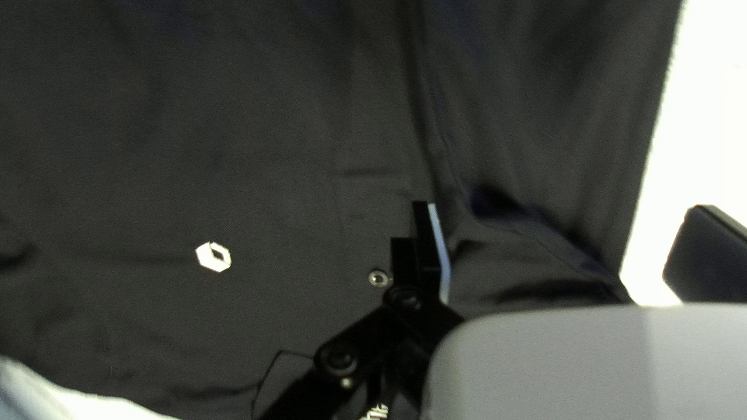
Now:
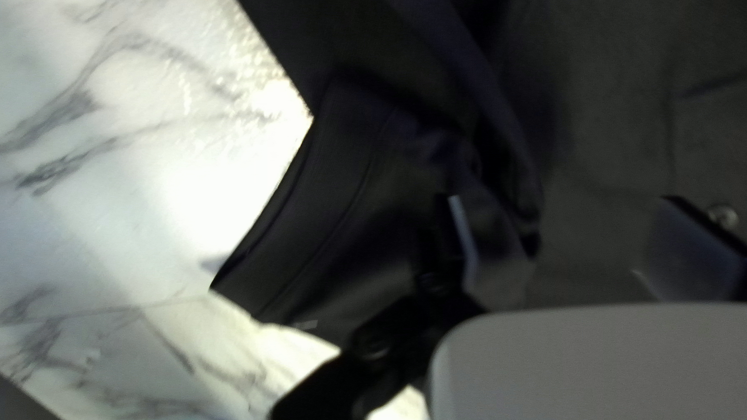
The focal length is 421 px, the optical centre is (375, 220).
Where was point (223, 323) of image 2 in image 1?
out of view
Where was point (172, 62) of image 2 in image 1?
out of view
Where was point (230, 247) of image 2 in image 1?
out of view
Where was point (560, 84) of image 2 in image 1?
[254, 136]
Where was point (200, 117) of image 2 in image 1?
out of view
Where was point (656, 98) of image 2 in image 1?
[325, 170]
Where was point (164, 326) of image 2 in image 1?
out of view
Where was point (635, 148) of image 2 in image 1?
[314, 204]
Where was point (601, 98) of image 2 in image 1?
[286, 156]
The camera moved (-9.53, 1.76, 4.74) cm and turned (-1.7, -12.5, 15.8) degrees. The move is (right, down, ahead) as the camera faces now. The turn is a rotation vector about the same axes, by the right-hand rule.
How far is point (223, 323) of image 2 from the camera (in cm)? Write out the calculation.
Match in image 1: out of view, so can't triangulate
Estimated depth ~ 27.5 cm
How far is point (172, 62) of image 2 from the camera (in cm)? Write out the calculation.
Match in image 1: out of view, so can't triangulate
Estimated depth ~ 17.0 cm
